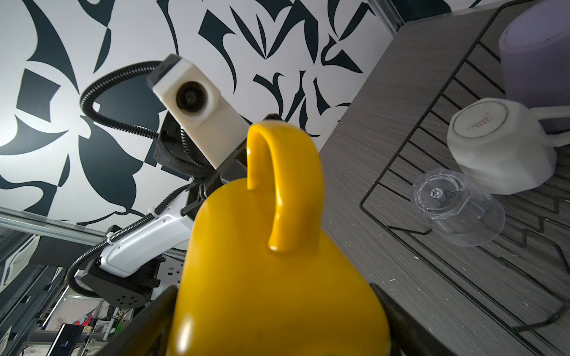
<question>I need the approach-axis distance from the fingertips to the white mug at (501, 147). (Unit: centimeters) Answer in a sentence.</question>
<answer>In the gripper's forward direction, the gap from the tips to the white mug at (501, 147) measures 13.8 cm.</answer>
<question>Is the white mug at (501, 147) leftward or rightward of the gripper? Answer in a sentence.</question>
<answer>Horizontally, the white mug at (501, 147) is offset from the gripper to the right.</answer>
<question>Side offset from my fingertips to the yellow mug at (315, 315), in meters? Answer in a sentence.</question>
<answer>The sideways correction needed to align the end effector with the yellow mug at (315, 315) is 0.012 m right.</answer>
